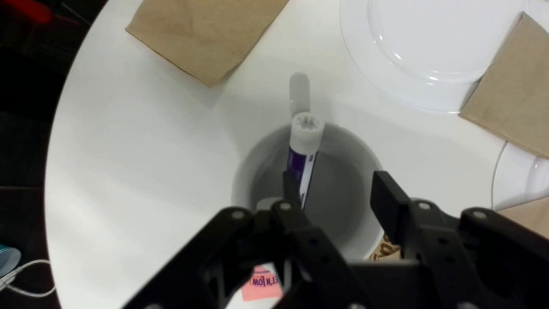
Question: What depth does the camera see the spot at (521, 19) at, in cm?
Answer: 30.1

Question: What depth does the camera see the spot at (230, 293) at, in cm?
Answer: 11.0

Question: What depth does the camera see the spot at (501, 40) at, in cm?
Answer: 29.9

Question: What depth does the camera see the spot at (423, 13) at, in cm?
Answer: 30.2

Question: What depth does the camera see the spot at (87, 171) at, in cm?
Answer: 28.4

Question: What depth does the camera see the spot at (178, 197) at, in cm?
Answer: 28.2

